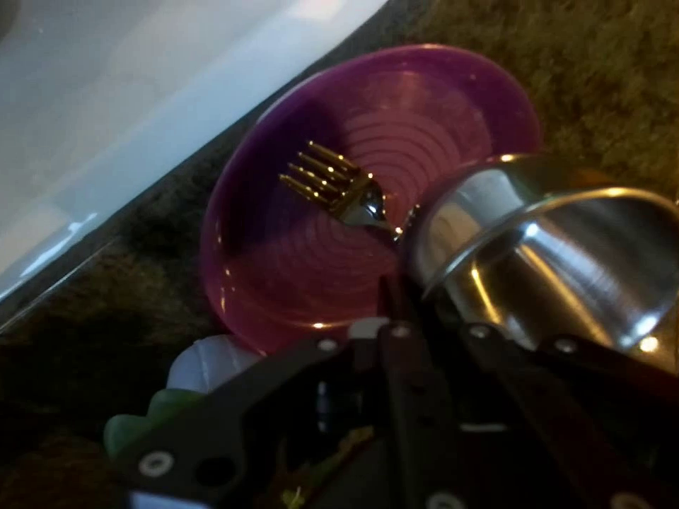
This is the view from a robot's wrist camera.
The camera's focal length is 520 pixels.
Input: Is the distance from the camera to point 648,261 smaller than the distance from the camera to the fork at 345,191?
Output: yes
Input: What's the depth of the purple lid at 296,262 in this frame in cm? No need to be exact. Just the number.
Output: 28
Input: Point 127,192 or the silver bowl at 554,248, farther from camera?
Output: point 127,192
Input: Point 336,235 is how far from the camera in cm? No need to be exact. Just the number.
Output: 28
